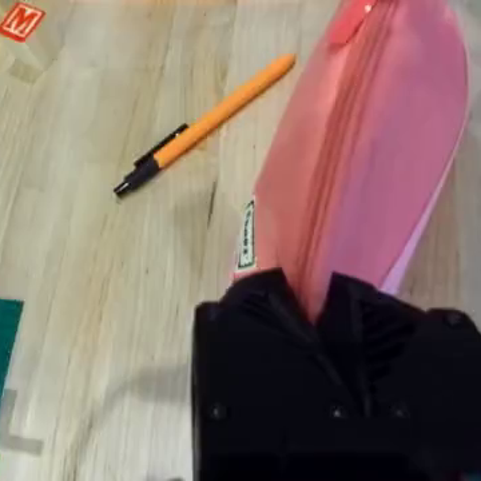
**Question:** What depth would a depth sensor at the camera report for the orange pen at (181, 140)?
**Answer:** 0.306 metres

